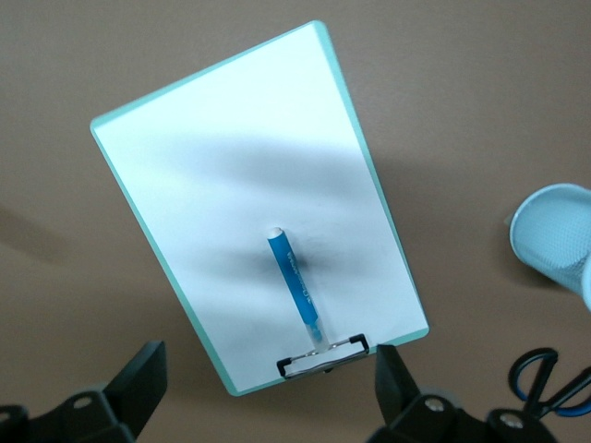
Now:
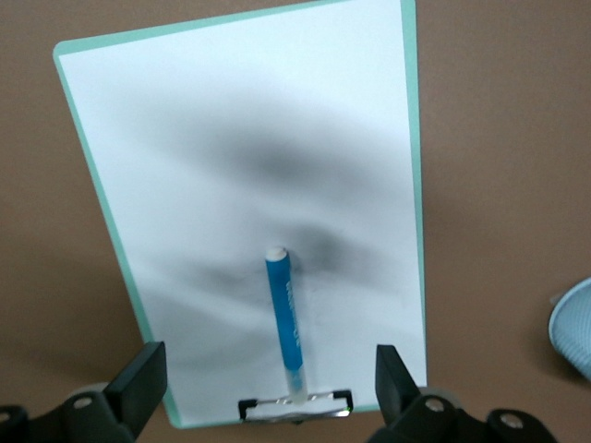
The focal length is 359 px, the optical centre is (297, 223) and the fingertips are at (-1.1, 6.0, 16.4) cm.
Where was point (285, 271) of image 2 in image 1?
[285, 245]
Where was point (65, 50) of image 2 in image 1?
[97, 124]
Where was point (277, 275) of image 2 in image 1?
[278, 248]
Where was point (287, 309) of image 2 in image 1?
[293, 274]
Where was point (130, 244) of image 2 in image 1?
[168, 252]
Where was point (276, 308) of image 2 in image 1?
[285, 275]
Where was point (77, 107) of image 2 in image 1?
[112, 162]
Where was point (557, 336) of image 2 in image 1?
[520, 250]
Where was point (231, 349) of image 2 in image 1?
[261, 319]
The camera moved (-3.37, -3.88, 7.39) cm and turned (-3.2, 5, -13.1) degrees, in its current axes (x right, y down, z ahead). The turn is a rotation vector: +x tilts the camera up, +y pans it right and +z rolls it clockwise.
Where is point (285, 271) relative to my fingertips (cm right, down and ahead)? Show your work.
In image 1: (285, 245)
Lens distortion: small
With the camera's turn undone = (285, 245) rotated by (3.2, -5, 13.1) degrees = (251, 218)
Parallax in y = 218 - 271 = -53 px
Pixels from centre = 218 - 223 = -5 px
Depth = (focal length × move down - pixels from centre × move ahead) / parallax = (359 × (-3.88) - (-5) × 7.39) / (-53) = (-1392.92 - (-36.95)) / (-53) = -1355.97 / (-53) = 25.6 cm
Right of the camera = (x - centre x) × depth / focal length = (285 - 297) × 25.6 / 359 = -0.9 cm
Down from the camera = (y - centre y) × depth / focal length = (271 - 223) × 25.6 / 359 = 3.4 cm
Offset = (right, down, depth) - fingertips = (-0.9, 3.4, 25.6) - (-1.1, 6.0, 16.4) = (0.2, -2.6, 9.2) cm
If I closed now, would that point be between the fingertips? no
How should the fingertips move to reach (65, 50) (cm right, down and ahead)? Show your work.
In image 1: (97, 124)
Lens distortion: small
With the camera's turn undone = (97, 124) rotated by (3.2, -5, 13.1) degrees = (82, 46)
Parallax in x = 82 - 65 = 17 px
Pixels from centre = 82 - 297 = -215 px
Depth = (focal length × move right - pixels from centre × move ahead) / parallax = (359 × (-3.37) - (-215) × 7.39) / 17 = (-1209.83 - (-1588.85)) / 17 = 379.02 / 17 = 22.3 cm
Right of the camera ≈ -14.6 cm
Down from the camera ≈ -11.0 cm
Offset = (right, down, depth) - fingertips = (-14.6, -11.0, 22.3) - (-1.1, 6.0, 16.4) = (-13.5, -17.0, 5.9) cm
If I closed now, would that point be between the fingertips? no
